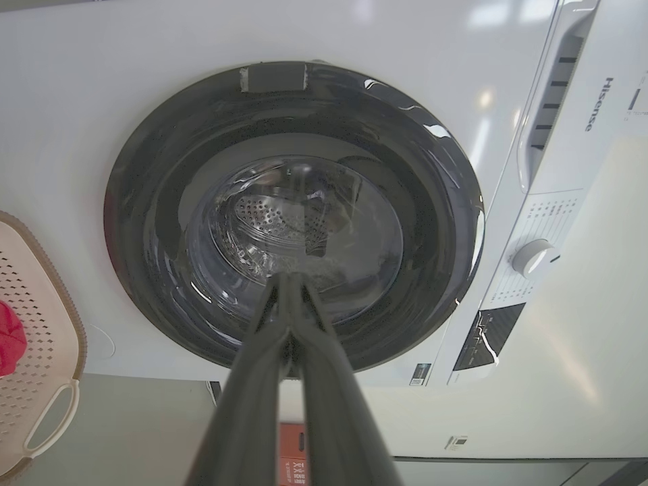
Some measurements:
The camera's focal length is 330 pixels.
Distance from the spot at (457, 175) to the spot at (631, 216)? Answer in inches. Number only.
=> 12.6
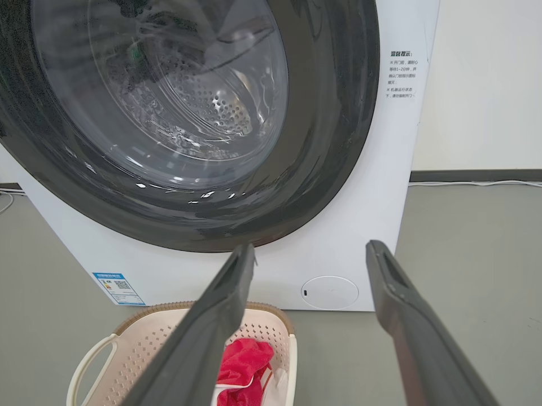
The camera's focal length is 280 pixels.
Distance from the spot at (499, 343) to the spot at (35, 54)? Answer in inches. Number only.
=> 32.1
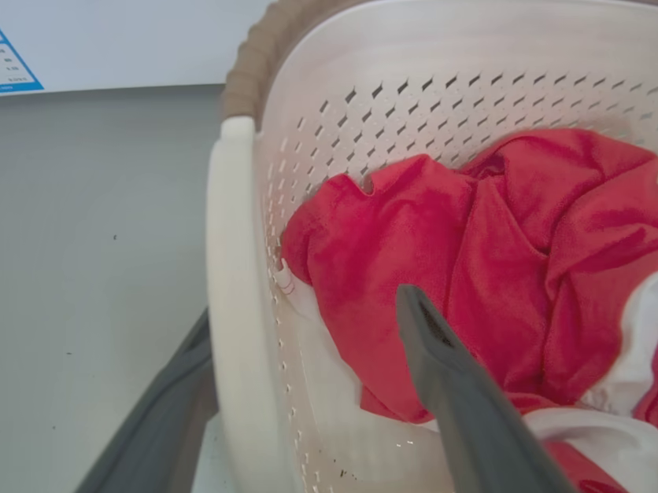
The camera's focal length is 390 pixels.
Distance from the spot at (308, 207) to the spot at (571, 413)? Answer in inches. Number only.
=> 5.9
